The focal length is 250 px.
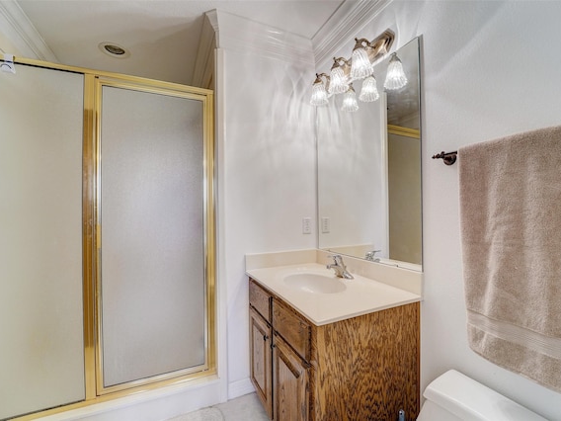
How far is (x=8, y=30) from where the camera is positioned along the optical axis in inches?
63.2

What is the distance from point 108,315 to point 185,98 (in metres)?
1.46

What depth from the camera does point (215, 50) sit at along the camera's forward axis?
1730mm

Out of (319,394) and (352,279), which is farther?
(352,279)

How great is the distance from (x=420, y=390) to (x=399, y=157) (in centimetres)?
117

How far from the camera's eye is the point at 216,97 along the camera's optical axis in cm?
173

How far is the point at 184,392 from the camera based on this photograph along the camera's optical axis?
5.24 feet

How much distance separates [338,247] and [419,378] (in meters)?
0.86

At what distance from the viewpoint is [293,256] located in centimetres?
192

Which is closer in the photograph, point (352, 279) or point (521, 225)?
point (521, 225)

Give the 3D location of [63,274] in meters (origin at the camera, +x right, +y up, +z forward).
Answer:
(-1.24, -0.36, 1.50)

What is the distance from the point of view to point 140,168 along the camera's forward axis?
64.1 inches

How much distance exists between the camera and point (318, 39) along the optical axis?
1.83m

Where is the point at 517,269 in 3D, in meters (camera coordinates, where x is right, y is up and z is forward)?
(0.74, -0.18, 0.75)

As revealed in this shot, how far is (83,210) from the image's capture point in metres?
1.53

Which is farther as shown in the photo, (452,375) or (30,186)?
(30,186)

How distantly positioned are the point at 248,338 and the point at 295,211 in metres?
0.97

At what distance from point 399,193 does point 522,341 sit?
77 centimetres

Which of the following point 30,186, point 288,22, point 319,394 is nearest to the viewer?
point 319,394

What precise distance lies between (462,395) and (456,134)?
0.99 m

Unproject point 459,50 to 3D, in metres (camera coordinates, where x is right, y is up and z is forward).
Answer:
(0.75, 0.67, 1.02)

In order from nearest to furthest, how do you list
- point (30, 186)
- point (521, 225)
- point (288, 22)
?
point (521, 225) → point (30, 186) → point (288, 22)

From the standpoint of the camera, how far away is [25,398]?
56.6 inches
